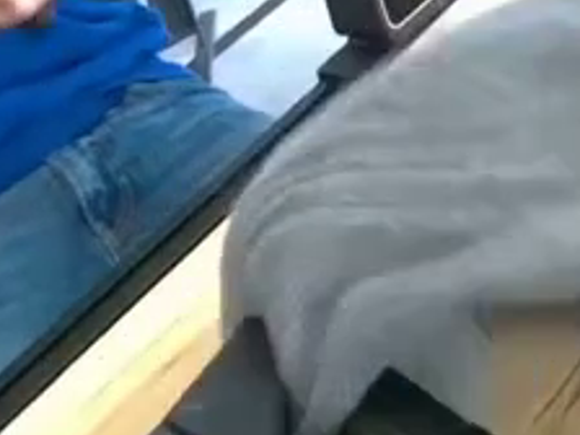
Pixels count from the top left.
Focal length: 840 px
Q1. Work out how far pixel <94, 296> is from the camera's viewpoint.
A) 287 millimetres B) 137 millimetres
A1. A

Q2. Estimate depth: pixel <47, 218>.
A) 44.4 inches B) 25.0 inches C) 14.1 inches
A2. B

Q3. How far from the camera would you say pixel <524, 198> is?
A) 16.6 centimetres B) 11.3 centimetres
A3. B

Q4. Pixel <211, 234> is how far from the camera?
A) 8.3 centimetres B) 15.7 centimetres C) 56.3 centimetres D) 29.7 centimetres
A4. D

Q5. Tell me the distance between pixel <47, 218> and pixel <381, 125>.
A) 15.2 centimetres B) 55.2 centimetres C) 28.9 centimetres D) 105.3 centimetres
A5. B

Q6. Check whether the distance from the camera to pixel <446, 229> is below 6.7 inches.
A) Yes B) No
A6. A

